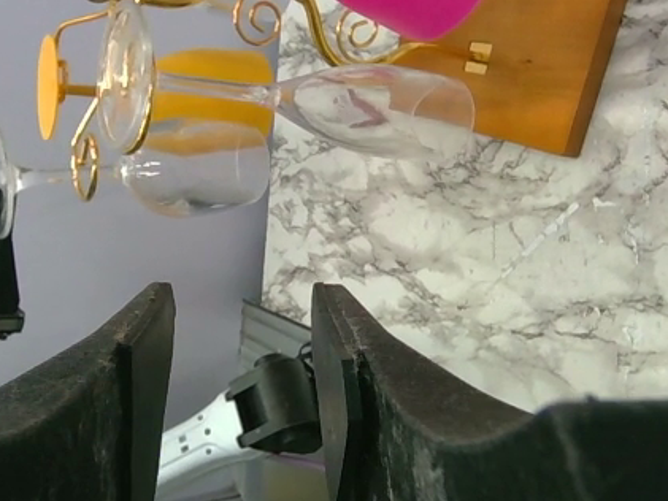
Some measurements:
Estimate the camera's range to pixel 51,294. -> 75.1 centimeters.
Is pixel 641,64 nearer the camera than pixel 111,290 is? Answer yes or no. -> Yes.
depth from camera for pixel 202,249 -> 85.8 centimeters.
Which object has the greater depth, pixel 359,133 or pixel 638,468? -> Pixel 359,133.
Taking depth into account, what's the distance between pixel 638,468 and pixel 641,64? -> 46.7 centimeters.
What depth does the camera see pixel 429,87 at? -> 37.2 centimeters.
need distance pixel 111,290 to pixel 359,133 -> 54.8 centimeters.
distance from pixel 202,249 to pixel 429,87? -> 55.0 centimeters.
